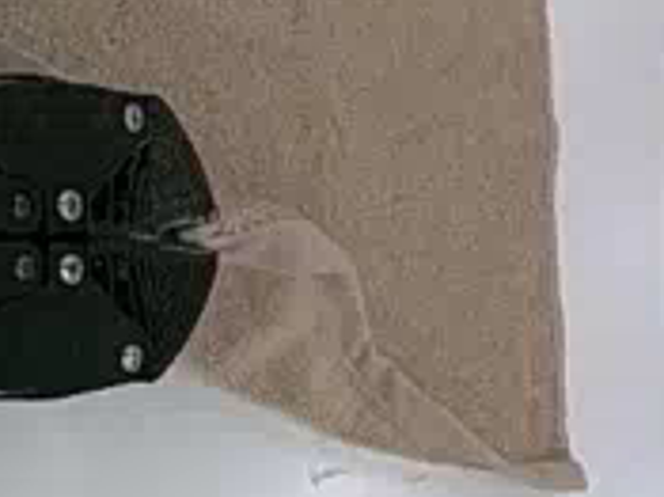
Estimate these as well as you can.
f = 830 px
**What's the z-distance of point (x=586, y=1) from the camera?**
It's roughly 51.2 cm from the lens.

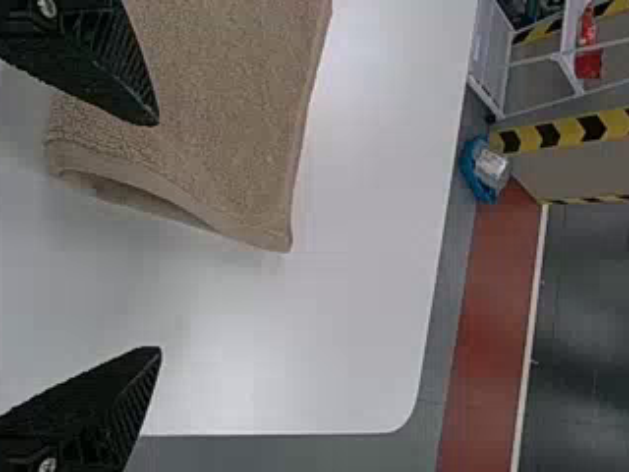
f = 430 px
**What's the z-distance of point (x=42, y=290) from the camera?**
It's roughly 21.9 cm from the lens.

